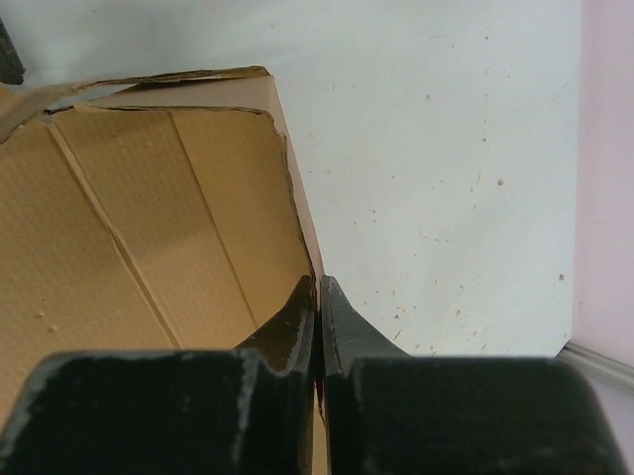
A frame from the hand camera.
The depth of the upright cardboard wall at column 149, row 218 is 20.9 cm.
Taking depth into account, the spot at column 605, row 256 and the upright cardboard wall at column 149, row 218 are 62.2 cm apart.
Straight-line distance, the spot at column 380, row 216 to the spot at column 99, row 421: 29.9 cm.
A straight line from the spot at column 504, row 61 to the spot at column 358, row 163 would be 21.6 cm long.
